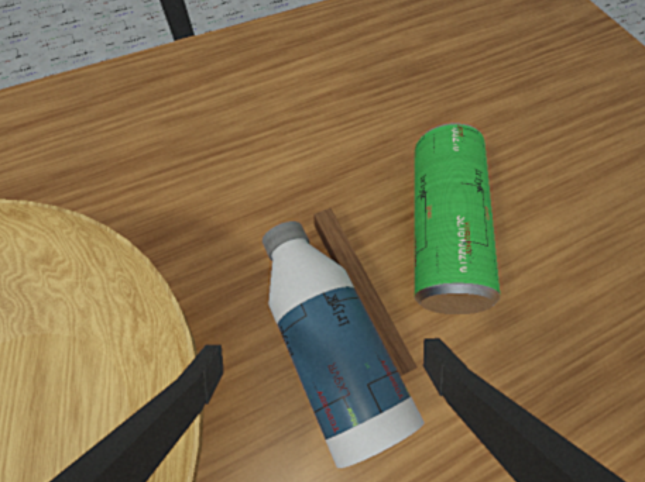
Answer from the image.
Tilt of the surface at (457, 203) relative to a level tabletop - 11 deg
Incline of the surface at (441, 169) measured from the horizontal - 33 deg
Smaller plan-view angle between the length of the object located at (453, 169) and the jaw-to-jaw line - 83 deg
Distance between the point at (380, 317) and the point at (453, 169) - 11 cm
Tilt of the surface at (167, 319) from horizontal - 54 deg
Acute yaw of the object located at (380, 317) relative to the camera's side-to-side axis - 65 deg
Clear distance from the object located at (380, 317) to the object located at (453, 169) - 2 cm
